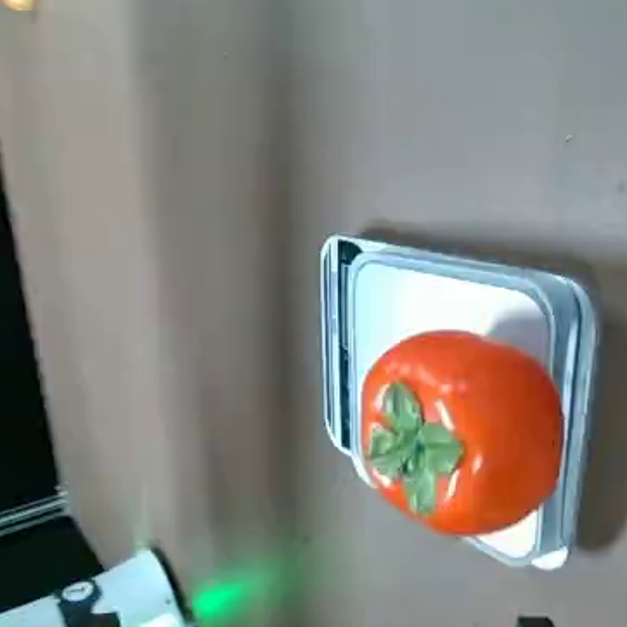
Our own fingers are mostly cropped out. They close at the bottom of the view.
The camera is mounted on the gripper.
In the tool frame, what is the left/right and up/down move toward the weighing plate at x=400, y=303? Reply in plain English. 28 mm to the right and 75 mm up, roughly.
The tomato at x=492, y=425, left of the hand or right of it? Reply in plain English. I'd say right.
quick one: wrist camera frame, up or down for the fingers to point at the tomato at x=492, y=425
Reply in plain English. Up from the camera's view.
Depth reading at the tomato at x=492, y=425? Reply in plain English. I'd say 240 mm.
